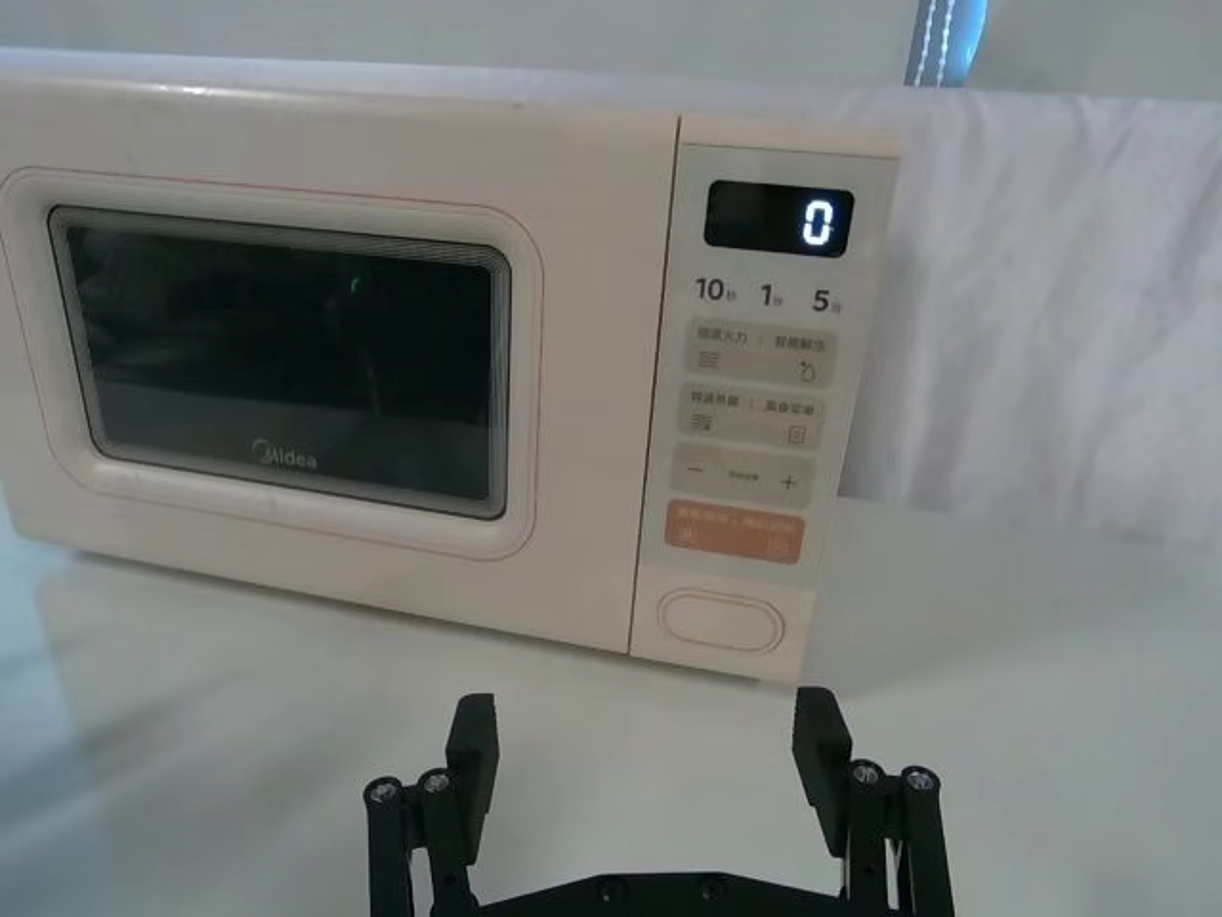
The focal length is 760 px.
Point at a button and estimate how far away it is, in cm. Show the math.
Pixel: (732, 621)
Edge pixels: (659, 610), (783, 631)
Span in the image = √((783 − 659)² + (631 − 610)²) = 126 px
True span ≈ 5.7 cm
Depth = focal length × true span / span in the image = 760 × 5.7 / 126 = 34.4 cm
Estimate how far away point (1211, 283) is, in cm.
55.4
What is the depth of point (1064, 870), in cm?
28.3
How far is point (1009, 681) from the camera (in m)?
0.387
